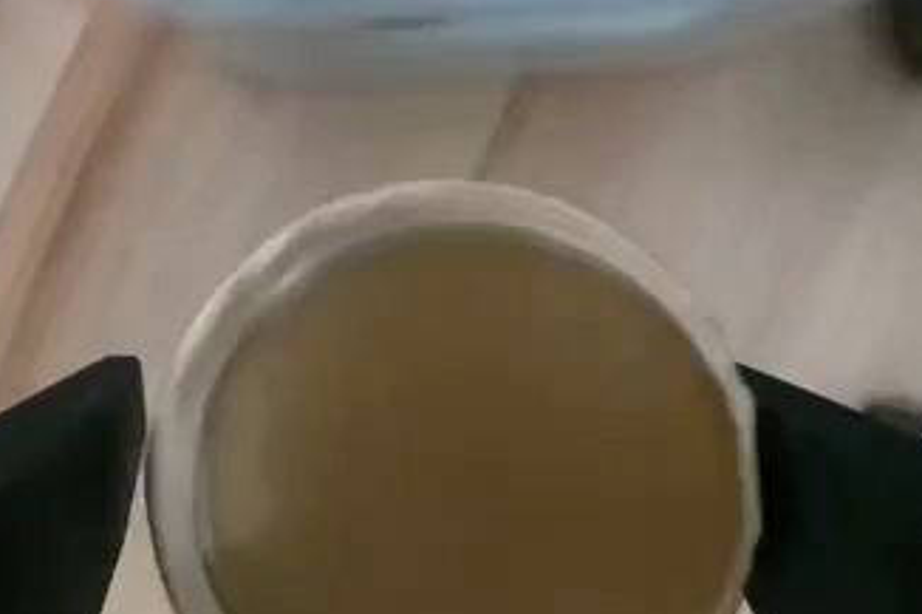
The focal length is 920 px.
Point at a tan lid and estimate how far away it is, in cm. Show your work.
Location: (453, 454)
Opposite edges: (142, 464), (759, 464)
Size in pixels = 759 - 142 = 617 px
Actual size ≈ 6.1 cm
Depth = focal length · actual size / size in pixels = 920 · 6.1 / 617 = 9.1 cm
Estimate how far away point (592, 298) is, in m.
0.090
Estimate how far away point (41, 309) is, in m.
0.202
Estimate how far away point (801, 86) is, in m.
0.200
